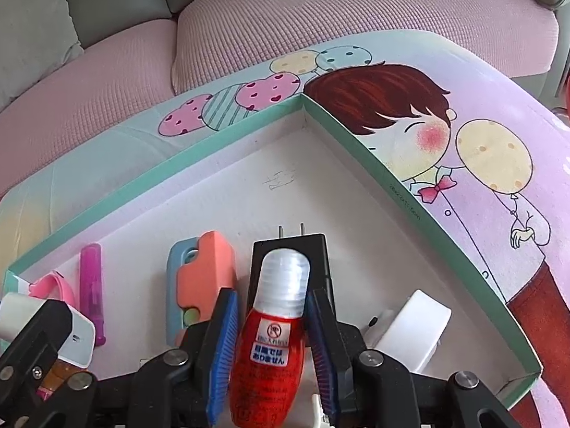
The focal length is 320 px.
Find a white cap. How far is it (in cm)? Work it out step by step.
Pixel: (284, 272)
Opposite edges: (276, 316), (290, 249)
Size in pixels = sqrt((290 - 276)^2 + (316 - 249)^2) = 68 px
Physical size: about 2.5 cm
Depth = focal length * physical size / size in pixels = 320 * 2.5 / 68 = 11.8 cm
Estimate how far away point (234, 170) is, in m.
0.234
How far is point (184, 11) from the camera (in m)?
0.708
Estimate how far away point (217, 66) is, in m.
0.401
